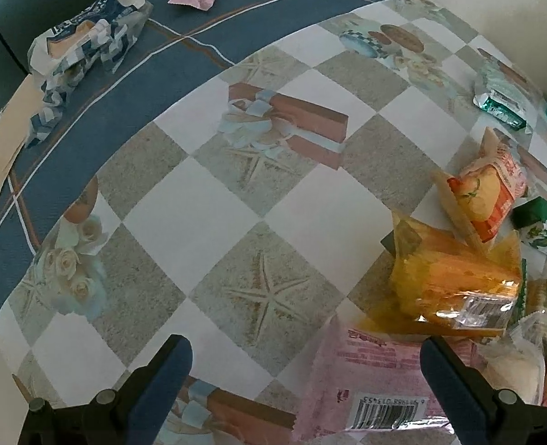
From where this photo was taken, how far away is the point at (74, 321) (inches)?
5.6
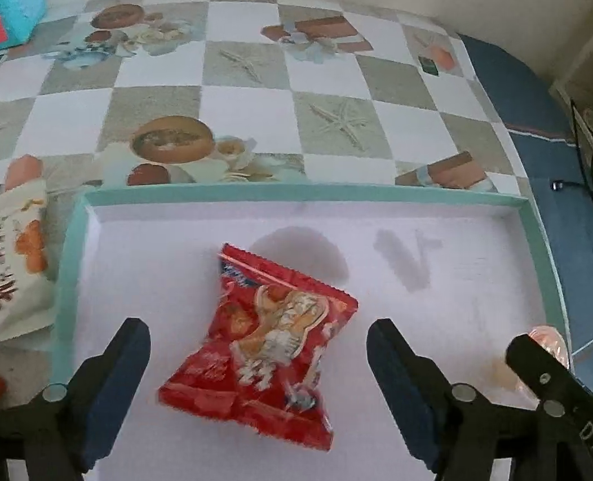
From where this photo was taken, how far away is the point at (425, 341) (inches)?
7.3
